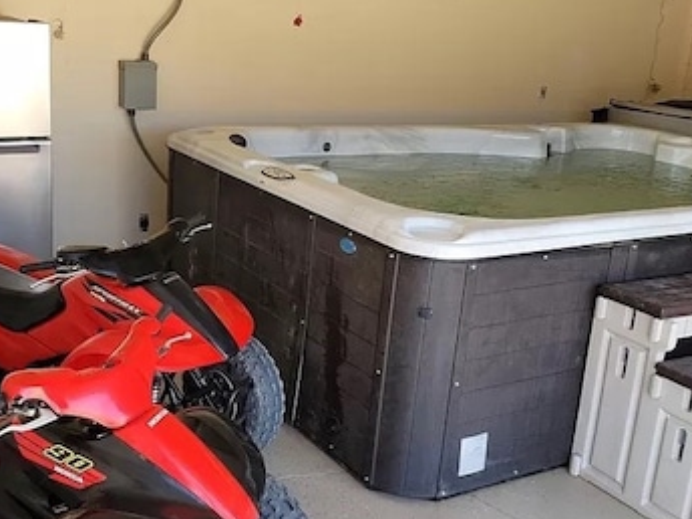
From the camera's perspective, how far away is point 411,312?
2.68 meters

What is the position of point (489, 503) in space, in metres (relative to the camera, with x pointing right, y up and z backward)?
(0.44, -0.75, -2.87)

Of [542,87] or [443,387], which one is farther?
[542,87]

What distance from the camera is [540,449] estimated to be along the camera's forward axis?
3.05 m

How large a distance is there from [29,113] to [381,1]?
7.02 ft

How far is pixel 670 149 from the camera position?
15.8 feet

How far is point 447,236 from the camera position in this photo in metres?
2.66

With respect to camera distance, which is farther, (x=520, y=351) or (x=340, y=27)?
(x=340, y=27)

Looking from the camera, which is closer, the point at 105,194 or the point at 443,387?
the point at 443,387

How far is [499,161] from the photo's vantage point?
4747 millimetres

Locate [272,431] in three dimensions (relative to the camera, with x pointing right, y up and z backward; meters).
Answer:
(-0.22, -0.51, -2.80)

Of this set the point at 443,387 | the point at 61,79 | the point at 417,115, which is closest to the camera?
the point at 443,387

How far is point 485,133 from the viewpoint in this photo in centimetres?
473

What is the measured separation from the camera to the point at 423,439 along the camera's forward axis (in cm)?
279

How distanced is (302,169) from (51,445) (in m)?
1.77

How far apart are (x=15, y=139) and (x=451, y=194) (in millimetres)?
1789

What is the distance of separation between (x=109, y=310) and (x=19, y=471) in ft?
2.30

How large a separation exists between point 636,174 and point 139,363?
3.62m

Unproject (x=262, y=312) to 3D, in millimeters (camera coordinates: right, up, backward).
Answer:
(-295, -189, -3315)

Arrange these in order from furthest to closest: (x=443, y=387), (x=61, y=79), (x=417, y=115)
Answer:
1. (x=417, y=115)
2. (x=61, y=79)
3. (x=443, y=387)

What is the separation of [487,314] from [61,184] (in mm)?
2277

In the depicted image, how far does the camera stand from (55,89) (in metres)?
4.10

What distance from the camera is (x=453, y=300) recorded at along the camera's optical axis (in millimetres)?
2689
